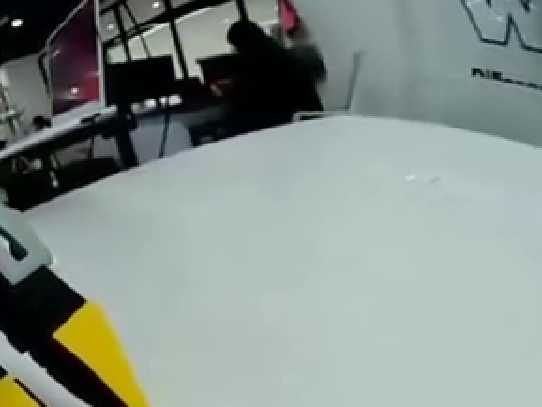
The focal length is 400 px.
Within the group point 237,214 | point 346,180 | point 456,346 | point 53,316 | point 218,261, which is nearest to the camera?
point 53,316

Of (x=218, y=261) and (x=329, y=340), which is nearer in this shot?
(x=329, y=340)

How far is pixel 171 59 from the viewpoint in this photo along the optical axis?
2.51 meters

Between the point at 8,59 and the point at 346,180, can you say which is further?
the point at 8,59

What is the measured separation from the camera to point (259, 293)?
0.23 metres

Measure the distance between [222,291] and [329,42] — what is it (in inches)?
89.98

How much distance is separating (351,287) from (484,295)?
90 mm

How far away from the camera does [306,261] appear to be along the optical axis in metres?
0.27

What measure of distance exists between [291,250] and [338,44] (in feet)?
7.18

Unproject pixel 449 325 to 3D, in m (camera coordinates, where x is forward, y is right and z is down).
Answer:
(0.196, 0.101, 0.057)

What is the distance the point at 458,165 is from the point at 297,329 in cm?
45.2

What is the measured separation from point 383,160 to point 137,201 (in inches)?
13.79

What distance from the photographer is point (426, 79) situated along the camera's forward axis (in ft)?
6.38

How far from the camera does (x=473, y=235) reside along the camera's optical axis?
12.19 inches

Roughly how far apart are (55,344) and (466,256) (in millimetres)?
274

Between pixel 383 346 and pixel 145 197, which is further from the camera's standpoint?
pixel 145 197

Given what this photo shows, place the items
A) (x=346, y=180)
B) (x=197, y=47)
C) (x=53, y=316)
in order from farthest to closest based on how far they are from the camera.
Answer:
(x=197, y=47)
(x=346, y=180)
(x=53, y=316)

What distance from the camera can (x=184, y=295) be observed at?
23.8 centimetres

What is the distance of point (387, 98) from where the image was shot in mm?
2091

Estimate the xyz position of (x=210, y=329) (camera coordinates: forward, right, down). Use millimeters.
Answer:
(202, -32, 67)

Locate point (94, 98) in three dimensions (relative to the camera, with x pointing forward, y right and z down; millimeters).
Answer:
(646, -294, -205)

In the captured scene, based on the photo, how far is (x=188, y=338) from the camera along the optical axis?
0.641 feet

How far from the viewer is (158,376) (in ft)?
0.55
